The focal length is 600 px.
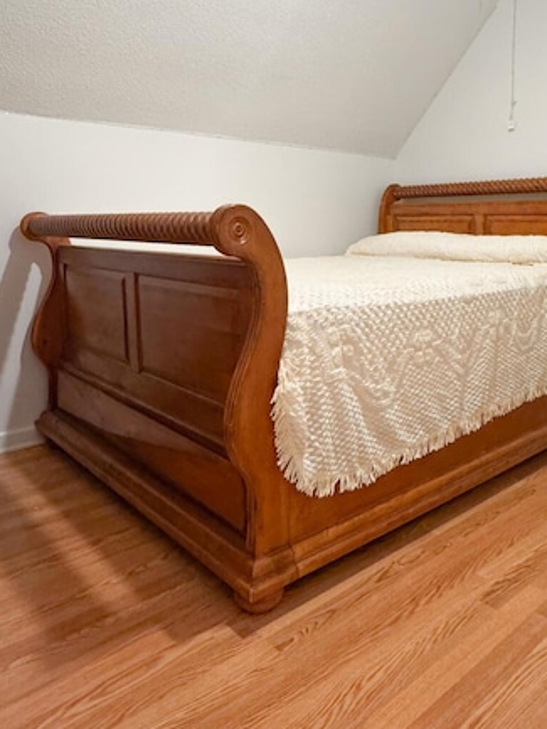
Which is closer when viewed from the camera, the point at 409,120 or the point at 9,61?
the point at 9,61

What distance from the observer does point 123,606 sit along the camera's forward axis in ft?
5.28

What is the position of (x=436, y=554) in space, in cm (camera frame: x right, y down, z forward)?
(45, 49, 173)

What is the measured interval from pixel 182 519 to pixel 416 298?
33.7 inches

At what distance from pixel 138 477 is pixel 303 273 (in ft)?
3.03

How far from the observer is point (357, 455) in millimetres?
1598

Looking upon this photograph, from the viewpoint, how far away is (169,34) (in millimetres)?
2292

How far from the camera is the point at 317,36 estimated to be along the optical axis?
101 inches

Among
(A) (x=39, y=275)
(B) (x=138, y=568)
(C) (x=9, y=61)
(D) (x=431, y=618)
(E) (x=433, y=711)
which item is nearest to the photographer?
(E) (x=433, y=711)

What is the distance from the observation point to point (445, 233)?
10.0 feet

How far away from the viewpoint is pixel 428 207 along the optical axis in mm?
3299

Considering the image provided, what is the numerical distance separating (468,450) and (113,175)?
73.5 inches

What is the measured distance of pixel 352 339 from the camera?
1533 mm

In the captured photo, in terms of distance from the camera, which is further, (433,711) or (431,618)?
(431,618)

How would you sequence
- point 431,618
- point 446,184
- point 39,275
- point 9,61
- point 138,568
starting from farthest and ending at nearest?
point 446,184
point 39,275
point 9,61
point 138,568
point 431,618

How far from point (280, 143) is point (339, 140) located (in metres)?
0.40

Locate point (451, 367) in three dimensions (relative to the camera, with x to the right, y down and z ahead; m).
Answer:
(0.54, 0.00, 1.79)

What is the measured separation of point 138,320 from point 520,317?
4.18 ft

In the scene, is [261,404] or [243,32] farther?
[243,32]

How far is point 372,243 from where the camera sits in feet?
10.4

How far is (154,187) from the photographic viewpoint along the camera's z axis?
108 inches

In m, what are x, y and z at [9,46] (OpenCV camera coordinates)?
(-0.97, -1.17, 2.11)

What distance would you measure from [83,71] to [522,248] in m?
1.97
